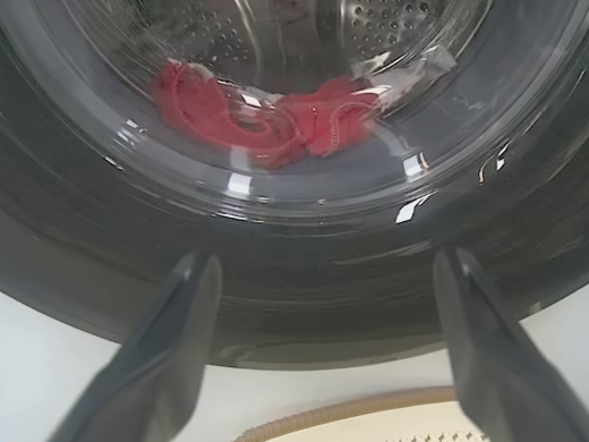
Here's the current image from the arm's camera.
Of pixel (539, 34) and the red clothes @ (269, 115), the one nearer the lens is pixel (539, 34).
